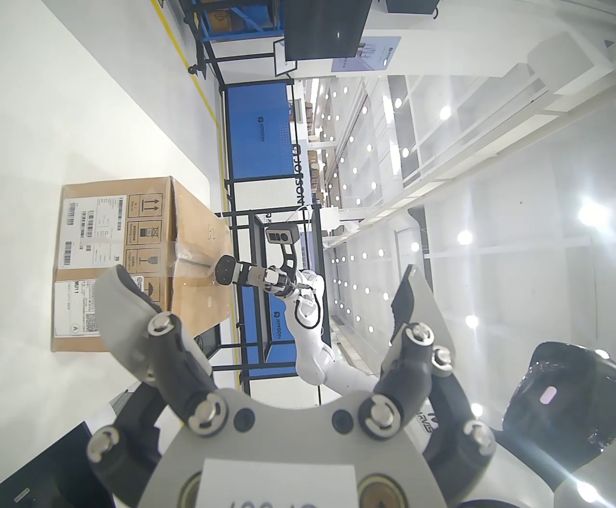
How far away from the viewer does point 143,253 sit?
29.9 cm

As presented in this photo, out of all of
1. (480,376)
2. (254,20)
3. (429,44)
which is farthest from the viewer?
(480,376)

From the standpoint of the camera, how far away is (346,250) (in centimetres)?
645.9

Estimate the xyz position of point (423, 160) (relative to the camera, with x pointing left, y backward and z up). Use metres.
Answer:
(-2.632, -4.605, 1.998)

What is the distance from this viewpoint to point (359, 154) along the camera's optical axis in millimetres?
5585

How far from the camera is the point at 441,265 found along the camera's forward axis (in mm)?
4767

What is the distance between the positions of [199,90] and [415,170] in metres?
4.230

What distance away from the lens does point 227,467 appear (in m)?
0.051

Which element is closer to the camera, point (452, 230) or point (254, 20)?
point (254, 20)

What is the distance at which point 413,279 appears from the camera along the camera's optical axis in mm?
102

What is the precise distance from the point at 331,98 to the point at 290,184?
3345 millimetres

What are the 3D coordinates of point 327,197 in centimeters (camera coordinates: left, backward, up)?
(-84.3, -595.6, 155.7)

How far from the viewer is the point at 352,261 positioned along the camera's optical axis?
644.9 cm

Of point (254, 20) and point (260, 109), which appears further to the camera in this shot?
point (260, 109)

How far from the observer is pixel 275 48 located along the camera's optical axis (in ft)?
8.205

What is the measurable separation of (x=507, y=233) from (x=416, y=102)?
2997mm

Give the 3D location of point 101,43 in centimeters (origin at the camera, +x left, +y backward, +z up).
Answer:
(106.6, -112.6, 118.6)

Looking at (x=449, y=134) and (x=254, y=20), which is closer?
(x=254, y=20)

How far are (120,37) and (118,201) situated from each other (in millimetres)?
1817

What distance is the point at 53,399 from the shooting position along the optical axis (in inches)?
10.76

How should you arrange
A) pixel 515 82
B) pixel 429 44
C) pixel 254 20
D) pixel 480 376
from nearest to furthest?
pixel 254 20 → pixel 429 44 → pixel 515 82 → pixel 480 376

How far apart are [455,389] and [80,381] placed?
18.60 inches

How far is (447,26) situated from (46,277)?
4.472m
